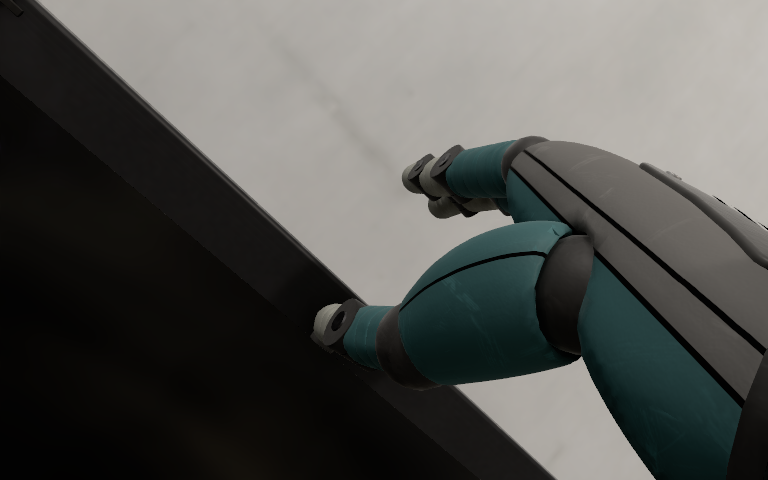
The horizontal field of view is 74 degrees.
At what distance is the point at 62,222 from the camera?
0.429 ft

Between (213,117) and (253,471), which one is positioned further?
(213,117)

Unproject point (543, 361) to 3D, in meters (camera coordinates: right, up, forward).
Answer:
(0.025, -0.019, 0.081)

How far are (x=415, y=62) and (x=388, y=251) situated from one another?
0.140 m

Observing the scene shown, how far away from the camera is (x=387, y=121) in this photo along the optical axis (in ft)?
1.211

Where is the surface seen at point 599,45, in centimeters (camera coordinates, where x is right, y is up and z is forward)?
(16.6, 15.0, 39.2)

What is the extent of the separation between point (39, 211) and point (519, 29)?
13.85 inches

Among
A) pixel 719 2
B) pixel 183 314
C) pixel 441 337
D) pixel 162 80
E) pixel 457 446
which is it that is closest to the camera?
pixel 441 337

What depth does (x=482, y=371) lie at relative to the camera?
0.088m

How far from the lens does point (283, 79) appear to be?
0.360 m

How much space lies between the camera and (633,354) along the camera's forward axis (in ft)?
0.200

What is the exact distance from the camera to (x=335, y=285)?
0.153m

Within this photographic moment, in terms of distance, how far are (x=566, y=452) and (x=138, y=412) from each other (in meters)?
0.331

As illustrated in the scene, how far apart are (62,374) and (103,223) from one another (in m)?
0.044

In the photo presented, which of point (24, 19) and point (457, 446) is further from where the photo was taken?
point (457, 446)

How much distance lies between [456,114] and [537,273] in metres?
0.316

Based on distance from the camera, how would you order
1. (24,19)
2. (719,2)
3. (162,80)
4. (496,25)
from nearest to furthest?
1. (24,19)
2. (162,80)
3. (496,25)
4. (719,2)

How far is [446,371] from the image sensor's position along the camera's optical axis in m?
0.093

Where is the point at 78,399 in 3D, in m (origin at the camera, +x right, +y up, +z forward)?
(-0.086, -0.045, 0.143)

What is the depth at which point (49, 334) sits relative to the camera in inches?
5.38

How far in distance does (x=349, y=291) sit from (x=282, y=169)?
0.223 m

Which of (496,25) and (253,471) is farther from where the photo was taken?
(496,25)

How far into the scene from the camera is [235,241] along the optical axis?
0.468ft
